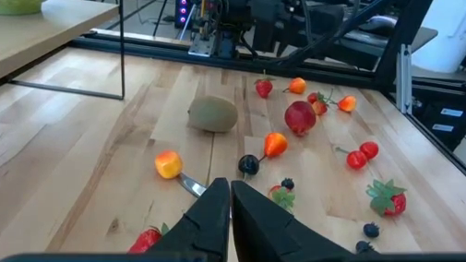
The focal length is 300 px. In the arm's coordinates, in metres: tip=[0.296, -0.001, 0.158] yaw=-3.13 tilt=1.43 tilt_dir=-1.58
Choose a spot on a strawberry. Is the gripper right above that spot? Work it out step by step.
Strawberry: at (388, 202)
Spot straight below the gripper: below the image
Offset right in the image ≈ 0.210 m
Offset up in the image ≈ 0.169 m
Image right, in the arm's axes = (cos(yaw), sin(yaw)) = (cos(-3.13), sin(-3.13)) = (-1.000, -0.012)
Image up, in the arm's axes = (-sin(yaw), cos(yaw)) = (0.012, -1.000)
Move = offset right × image right + offset up × image up = 0.210 × (-1.000, -0.012) + 0.169 × (0.012, -1.000) = (-0.208, -0.172) m
Target = tip + move = (0.296, -0.001) + (-0.208, -0.172) = (0.088, -0.173) m
Distance to move = √((-0.208)² + (-0.172)²) = 0.270 m
Lined up (within 0.02 m)? 0.270 ≥ 0.02, so no
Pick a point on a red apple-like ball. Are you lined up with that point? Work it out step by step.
Red apple-like ball: at (299, 114)
Spot straight below the gripper: below the image
Offset right in the image ≈ 0.147 m
Offset up in the image ≈ 0.328 m
Image right, in the arm's axes = (cos(yaw), sin(yaw)) = (cos(-3.13), sin(-3.13)) = (-1.000, -0.012)
Image up, in the arm's axes = (-sin(yaw), cos(yaw)) = (0.012, -1.000)
Move = offset right × image right + offset up × image up = 0.147 × (-1.000, -0.012) + 0.328 × (0.012, -1.000) = (-0.143, -0.330) m
Target = tip + move = (0.296, -0.001) + (-0.143, -0.330) = (0.153, -0.331) m
Distance to move = √((-0.143)² + (-0.330)²) = 0.360 m
Lined up (within 0.02 m)? 0.360 ≥ 0.02, so no
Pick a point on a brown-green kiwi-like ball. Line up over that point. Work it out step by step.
Brown-green kiwi-like ball: at (213, 112)
Spot straight below the gripper: below the image
Offset right in the image ≈ 0.016 m
Offset up in the image ≈ 0.304 m
Image right, in the arm's axes = (cos(yaw), sin(yaw)) = (cos(-3.13), sin(-3.13)) = (-1.000, -0.012)
Image up, in the arm's axes = (-sin(yaw), cos(yaw)) = (0.012, -1.000)
Move = offset right × image right + offset up × image up = 0.016 × (-1.000, -0.012) + 0.304 × (0.012, -1.000) = (-0.012, -0.304) m
Target = tip + move = (0.296, -0.001) + (-0.012, -0.304) = (0.284, -0.305) m
Distance to move = √((-0.012)² + (-0.304)²) = 0.304 m
Lined up already (within 0.02 m)? 0.304 ≥ 0.02, so no
